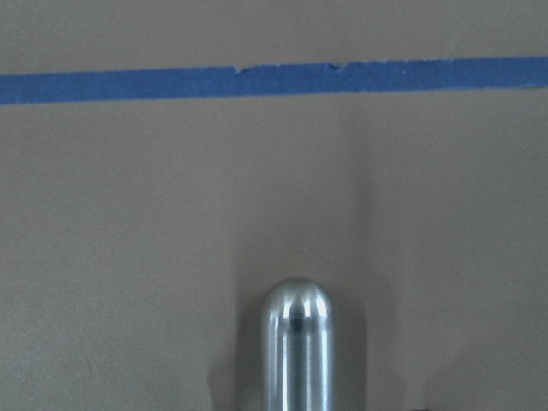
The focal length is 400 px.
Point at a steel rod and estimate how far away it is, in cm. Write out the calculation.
Position in the image: (297, 342)
Opposite edges: (262, 344), (333, 344)
Apparent size = 333 - 262 = 71 px
Actual size: about 2.4 cm
Depth = focal length * actual size / apparent size = 400 * 2.4 / 71 = 13.5 cm
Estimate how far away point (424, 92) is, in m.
0.13
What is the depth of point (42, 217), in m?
0.14
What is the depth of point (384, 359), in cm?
14.7
